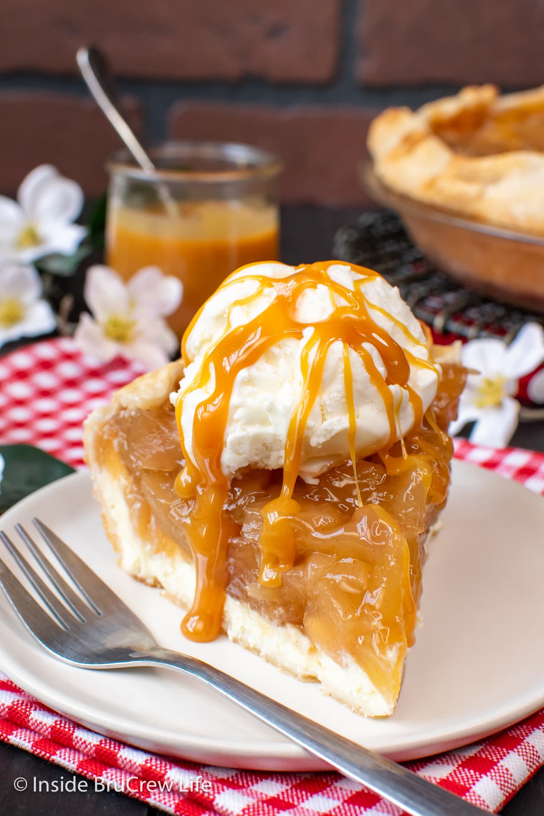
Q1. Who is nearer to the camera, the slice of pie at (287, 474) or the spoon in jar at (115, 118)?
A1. the slice of pie

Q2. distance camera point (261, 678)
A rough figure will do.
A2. approximately 15 inches

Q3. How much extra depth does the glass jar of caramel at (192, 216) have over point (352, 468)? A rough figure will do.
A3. approximately 8 inches

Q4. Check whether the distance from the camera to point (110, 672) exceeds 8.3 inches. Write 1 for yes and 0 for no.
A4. 1

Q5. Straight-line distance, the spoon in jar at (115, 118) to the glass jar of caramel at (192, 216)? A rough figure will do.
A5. approximately 3 inches

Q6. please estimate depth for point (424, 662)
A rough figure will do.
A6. approximately 15 inches

